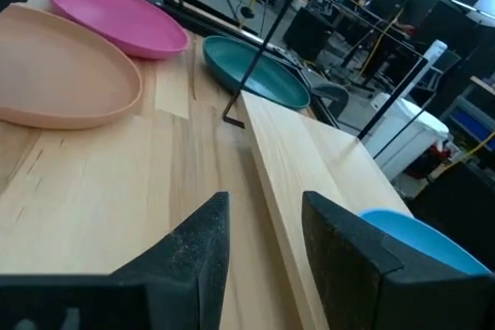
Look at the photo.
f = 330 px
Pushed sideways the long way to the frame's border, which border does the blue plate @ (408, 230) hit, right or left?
Left
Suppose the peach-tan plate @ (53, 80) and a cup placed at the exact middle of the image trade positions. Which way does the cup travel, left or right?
Left
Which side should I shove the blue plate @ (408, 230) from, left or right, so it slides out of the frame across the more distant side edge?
Right
